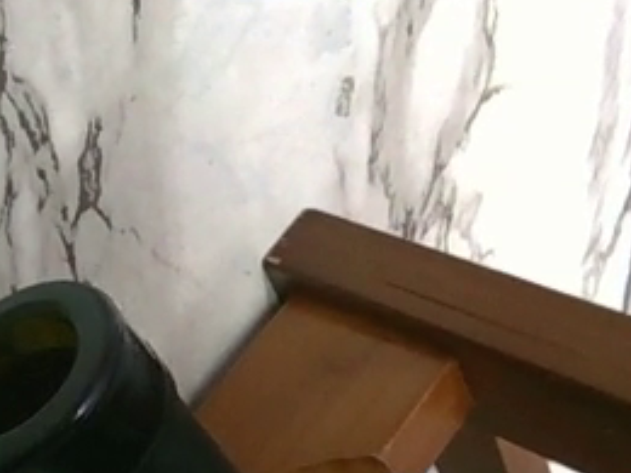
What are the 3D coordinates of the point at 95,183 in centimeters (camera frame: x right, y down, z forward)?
(-3.4, -0.8, 16.1)

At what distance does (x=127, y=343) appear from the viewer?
12.2 cm

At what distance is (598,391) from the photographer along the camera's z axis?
15.7cm

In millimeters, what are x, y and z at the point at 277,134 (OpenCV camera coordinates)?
(-7, -18, 191)

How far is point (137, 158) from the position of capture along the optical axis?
0.166m

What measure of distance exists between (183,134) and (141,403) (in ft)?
0.206

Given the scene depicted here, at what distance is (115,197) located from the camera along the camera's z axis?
0.164 metres

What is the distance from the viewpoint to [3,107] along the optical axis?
14.4cm

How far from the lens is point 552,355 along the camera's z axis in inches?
6.44

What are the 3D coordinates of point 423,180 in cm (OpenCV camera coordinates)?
(2.2, -1.1, 23.3)

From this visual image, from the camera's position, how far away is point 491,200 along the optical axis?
258 millimetres

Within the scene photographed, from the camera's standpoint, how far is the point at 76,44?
151 millimetres

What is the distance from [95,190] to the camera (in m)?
0.161

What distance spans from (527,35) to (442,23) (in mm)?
36
